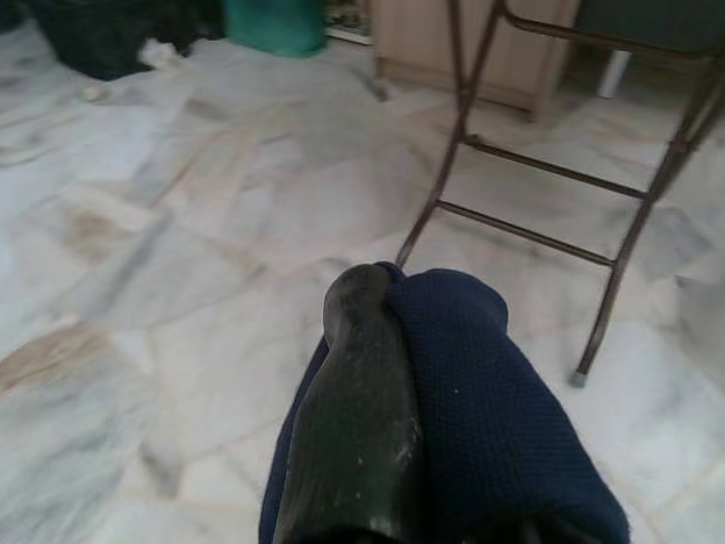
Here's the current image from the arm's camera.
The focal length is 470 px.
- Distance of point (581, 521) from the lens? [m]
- 0.074 metres
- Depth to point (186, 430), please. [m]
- 0.813 metres
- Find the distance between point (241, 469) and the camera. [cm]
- 77.2 centimetres
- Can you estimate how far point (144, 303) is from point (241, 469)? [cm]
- 41.9 centimetres
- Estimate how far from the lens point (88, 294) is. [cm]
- 100.3 centimetres
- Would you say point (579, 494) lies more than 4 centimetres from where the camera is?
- yep
